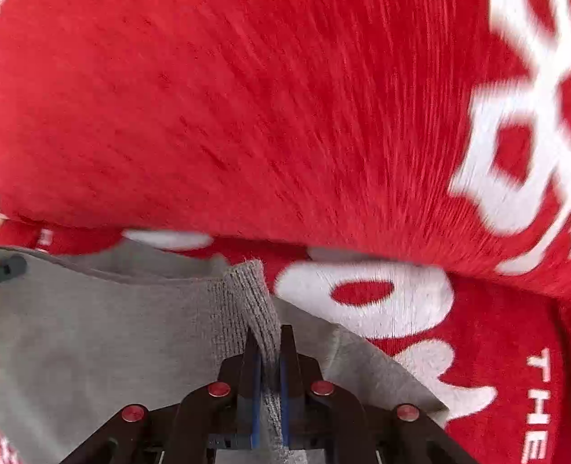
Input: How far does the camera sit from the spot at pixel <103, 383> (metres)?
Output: 0.147m
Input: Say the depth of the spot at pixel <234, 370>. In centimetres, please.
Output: 8.6cm
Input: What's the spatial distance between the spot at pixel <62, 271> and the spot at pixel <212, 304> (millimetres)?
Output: 171mm
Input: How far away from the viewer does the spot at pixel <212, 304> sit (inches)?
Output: 6.2in
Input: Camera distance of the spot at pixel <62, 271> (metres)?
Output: 0.199m
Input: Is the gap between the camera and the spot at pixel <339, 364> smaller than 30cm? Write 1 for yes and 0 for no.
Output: 1
